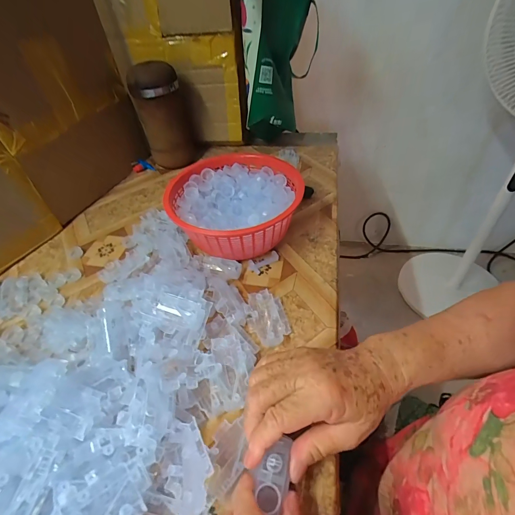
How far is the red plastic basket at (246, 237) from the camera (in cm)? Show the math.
Endpoints: (162, 197), (303, 197)
True size ≈ 20.3 cm
Size in pixels = 303 − 162 = 141 px
Focal length ≈ 310 px
Depth = focal length × true size / size in pixels = 310 × 20.3 / 141 = 44.6 cm
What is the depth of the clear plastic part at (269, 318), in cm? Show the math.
Endpoints: (255, 293), (277, 346)
True size ≈ 6.7 cm
Size in pixels = √((277 − 255)² + (346 − 293)²) = 57 px
Depth = focal length × true size / size in pixels = 310 × 6.7 / 57 = 36.4 cm
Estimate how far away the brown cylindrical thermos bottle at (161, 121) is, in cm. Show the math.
Endpoints: (146, 61), (179, 168)
True size ≈ 22.1 cm
Size in pixels = √((179 − 146)² + (168 − 61)²) = 112 px
Depth = focal length × true size / size in pixels = 310 × 22.1 / 112 = 61.2 cm
